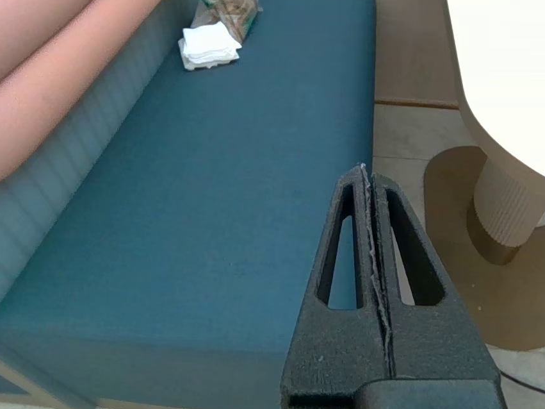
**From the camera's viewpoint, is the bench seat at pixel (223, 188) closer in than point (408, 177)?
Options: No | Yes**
Yes

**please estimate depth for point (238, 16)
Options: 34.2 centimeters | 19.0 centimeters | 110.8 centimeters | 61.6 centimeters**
110.8 centimeters

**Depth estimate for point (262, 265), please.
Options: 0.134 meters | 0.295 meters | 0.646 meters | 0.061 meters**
0.646 meters

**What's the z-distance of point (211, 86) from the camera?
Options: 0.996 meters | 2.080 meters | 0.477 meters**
0.996 meters

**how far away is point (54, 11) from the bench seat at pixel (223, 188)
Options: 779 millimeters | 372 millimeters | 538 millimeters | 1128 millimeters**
372 millimeters

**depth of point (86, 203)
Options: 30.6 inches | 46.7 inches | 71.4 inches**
30.6 inches

